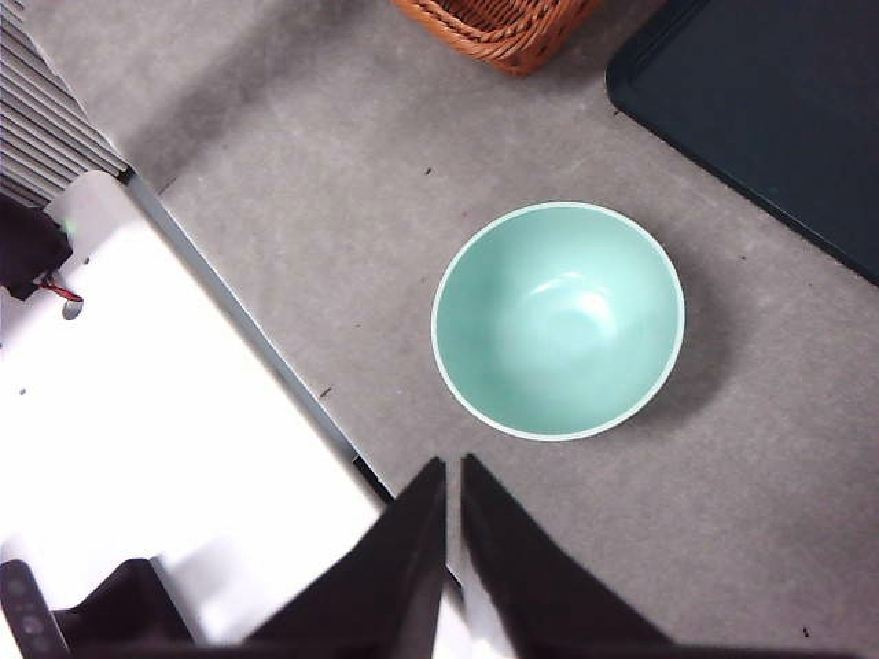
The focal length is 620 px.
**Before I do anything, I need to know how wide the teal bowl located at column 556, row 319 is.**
11.8 centimetres

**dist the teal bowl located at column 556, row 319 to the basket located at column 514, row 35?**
15.9 centimetres

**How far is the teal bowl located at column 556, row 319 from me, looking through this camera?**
34.8 centimetres

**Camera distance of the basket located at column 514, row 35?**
34.4 centimetres

